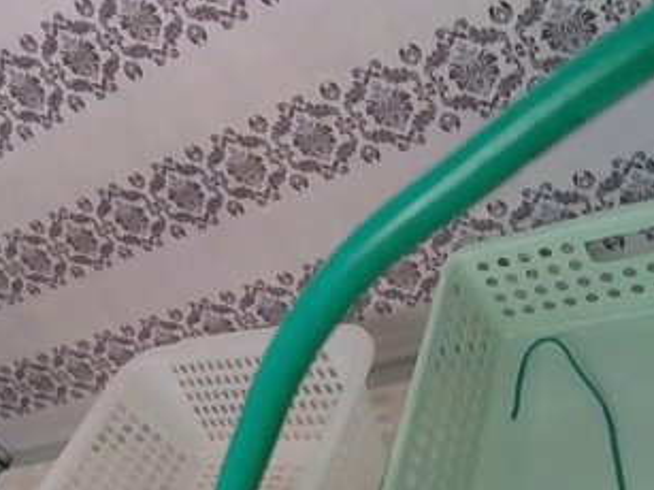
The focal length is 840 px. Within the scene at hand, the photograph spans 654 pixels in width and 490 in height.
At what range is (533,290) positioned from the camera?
2.023ft

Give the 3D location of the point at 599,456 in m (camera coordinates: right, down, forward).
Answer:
(0.163, 0.129, 0.534)

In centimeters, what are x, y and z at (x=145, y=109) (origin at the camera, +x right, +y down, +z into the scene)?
(-13.4, -10.0, 61.3)

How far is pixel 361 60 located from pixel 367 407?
22.5cm

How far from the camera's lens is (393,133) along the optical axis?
0.591 metres

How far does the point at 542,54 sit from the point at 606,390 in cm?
21.8

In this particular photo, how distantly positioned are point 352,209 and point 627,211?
18.5 cm

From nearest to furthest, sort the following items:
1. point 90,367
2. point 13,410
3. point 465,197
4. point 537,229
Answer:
point 465,197
point 537,229
point 90,367
point 13,410

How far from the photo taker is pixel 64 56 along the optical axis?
59.7cm

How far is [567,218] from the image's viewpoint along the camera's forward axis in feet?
1.999

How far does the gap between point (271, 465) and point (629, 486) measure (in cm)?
26.9

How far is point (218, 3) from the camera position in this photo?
552 mm

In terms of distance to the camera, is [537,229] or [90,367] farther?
[90,367]

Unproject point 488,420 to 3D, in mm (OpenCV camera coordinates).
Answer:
(109, 121, 596)

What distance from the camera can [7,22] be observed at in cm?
58.7

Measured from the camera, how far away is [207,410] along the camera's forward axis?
0.693m

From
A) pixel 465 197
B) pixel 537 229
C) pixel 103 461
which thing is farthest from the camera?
pixel 103 461

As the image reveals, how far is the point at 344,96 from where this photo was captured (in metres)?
0.580

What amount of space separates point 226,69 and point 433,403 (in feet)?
0.863

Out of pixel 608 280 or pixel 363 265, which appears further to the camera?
pixel 608 280

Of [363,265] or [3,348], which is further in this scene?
[3,348]

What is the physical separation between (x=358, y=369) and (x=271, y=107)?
0.193 metres

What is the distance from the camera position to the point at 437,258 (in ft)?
2.138
